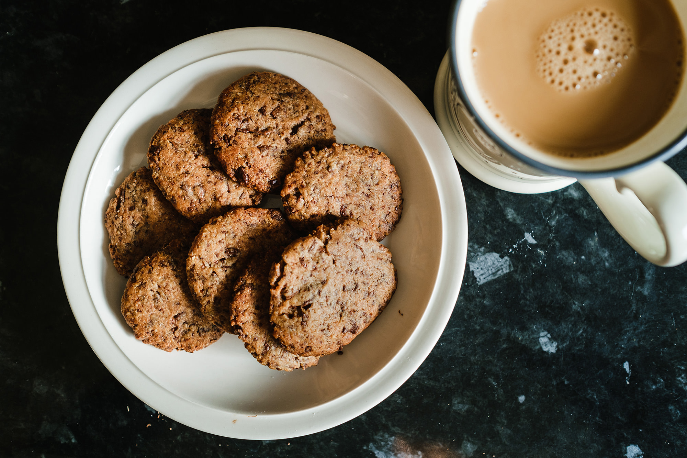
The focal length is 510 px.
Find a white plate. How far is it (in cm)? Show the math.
Location: (225, 363)
Edge pixels: (263, 28), (272, 437)
Size in pixels = sqrt((272 - 263)**2 + (437 - 28)**2) = 409 px
Real size ~ 19.0 cm
Distance from the camera = focal length * real size / size in pixels = 510 * 19.0 / 409 = 23.7 cm
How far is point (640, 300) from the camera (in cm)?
27.3
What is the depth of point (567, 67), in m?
0.176
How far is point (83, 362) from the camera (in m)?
0.282
